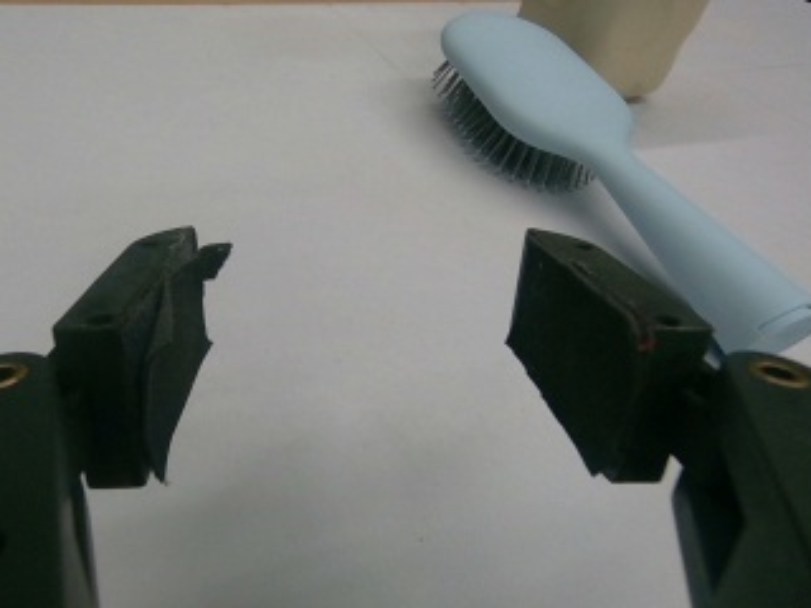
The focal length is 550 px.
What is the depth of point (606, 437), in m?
0.086
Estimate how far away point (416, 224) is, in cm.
23.0
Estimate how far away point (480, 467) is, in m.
0.153
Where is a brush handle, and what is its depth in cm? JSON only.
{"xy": [764, 312], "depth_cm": 17.3}
